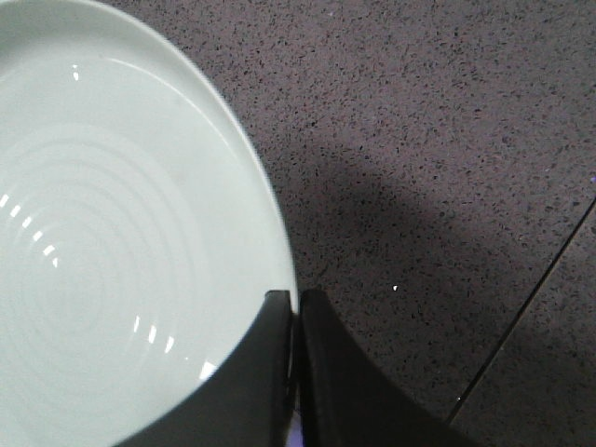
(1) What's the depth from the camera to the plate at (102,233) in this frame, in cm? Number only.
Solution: 14.4
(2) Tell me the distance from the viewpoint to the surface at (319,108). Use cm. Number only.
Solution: 31.0
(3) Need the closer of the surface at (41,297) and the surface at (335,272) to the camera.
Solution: surface at (41,297)
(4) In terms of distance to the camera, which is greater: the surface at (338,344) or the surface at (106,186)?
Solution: surface at (106,186)
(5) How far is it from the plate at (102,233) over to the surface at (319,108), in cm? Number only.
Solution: 19.7
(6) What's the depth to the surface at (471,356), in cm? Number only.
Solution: 24.1
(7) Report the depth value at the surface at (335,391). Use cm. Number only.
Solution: 7.3
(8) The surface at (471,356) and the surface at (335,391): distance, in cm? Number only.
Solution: 19.5
